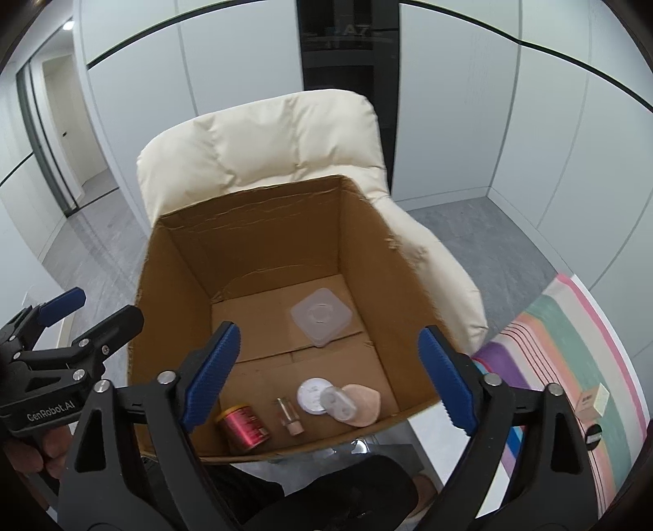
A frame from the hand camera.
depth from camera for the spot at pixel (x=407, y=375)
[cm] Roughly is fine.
I'd say 27 cm.

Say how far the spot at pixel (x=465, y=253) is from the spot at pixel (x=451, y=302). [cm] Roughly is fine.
About 87 cm, straight-line.

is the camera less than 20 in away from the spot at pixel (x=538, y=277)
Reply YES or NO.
NO.

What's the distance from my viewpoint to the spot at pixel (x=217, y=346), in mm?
Approximately 90 mm.

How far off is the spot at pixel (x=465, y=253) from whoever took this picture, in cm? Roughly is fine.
I'd say 106 cm.

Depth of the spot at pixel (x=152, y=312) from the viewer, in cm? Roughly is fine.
That's 23 cm.

